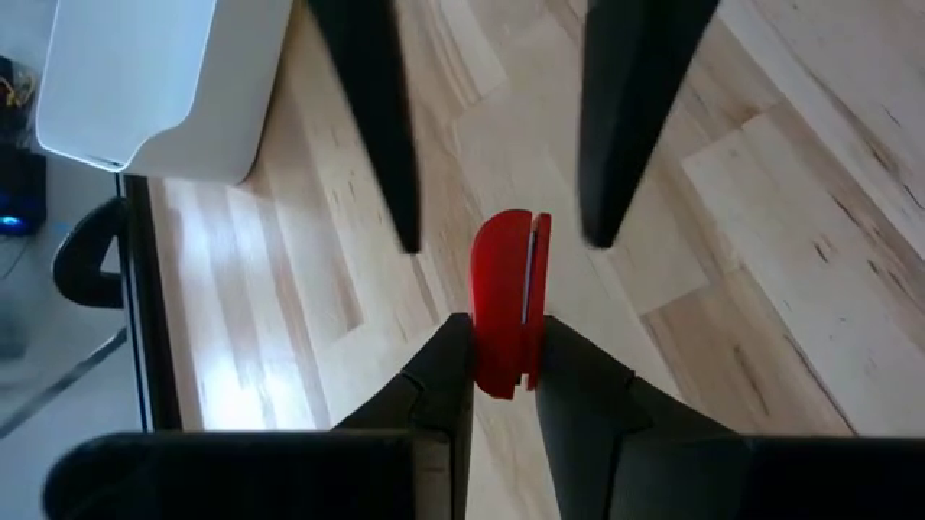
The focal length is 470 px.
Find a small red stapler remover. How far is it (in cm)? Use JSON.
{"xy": [505, 295], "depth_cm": 9.5}
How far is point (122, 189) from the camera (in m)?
0.394
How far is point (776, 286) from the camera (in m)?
0.170
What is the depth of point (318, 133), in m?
0.309
